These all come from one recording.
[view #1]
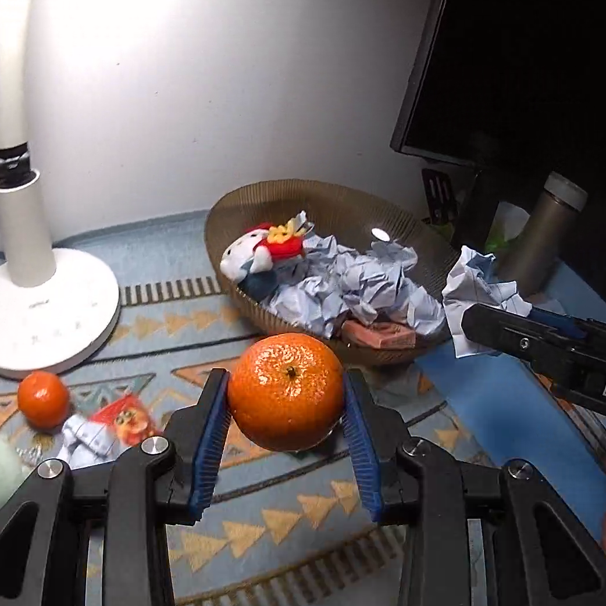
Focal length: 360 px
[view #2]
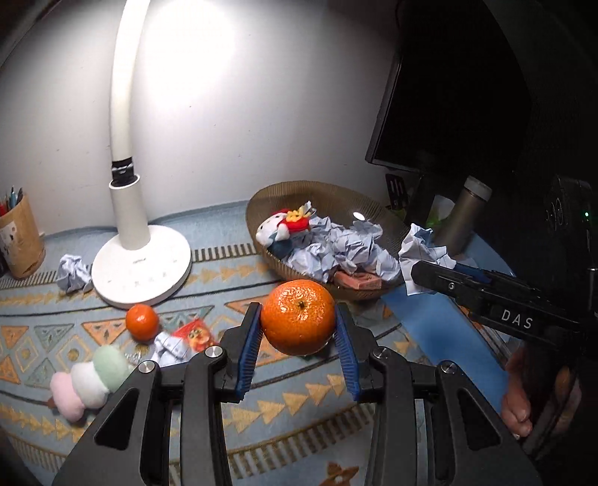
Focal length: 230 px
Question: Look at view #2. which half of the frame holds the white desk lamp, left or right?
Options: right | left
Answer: left

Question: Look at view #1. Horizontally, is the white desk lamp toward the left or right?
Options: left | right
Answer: left

